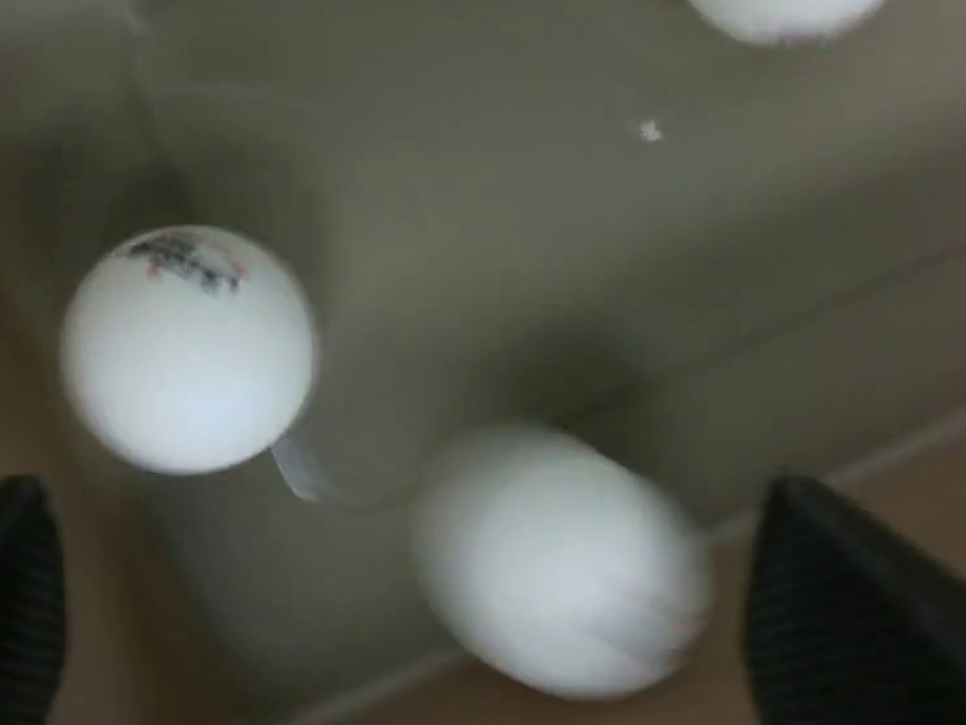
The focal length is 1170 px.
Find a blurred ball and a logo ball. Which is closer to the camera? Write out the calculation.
Blurred ball: at (558, 561), depth ~ 19.6 cm
Logo ball: at (188, 348), depth ~ 16.9 cm
Comparison: 16.9 < 19.6
Answer: logo ball
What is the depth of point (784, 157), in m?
0.23
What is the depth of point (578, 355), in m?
0.22
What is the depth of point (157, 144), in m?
0.21
